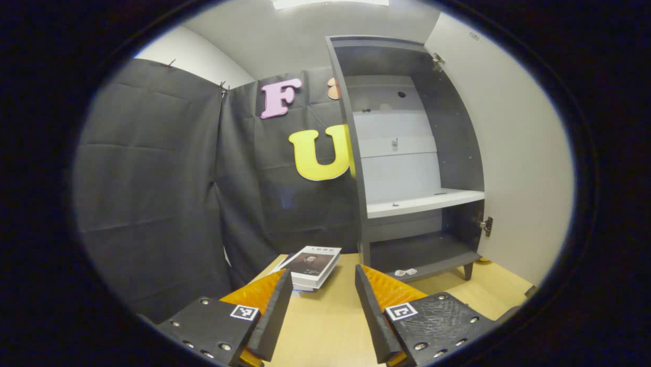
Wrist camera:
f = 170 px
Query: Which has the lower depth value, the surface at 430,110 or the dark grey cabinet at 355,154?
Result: The dark grey cabinet at 355,154
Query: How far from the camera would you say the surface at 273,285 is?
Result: Approximately 4.1 inches
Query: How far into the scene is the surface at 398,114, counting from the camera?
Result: Approximately 24.4 inches
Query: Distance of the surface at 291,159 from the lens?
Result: Approximately 35.8 inches
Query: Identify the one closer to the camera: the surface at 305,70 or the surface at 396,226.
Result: The surface at 396,226
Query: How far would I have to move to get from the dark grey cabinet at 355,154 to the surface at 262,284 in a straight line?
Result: Approximately 12.5 inches
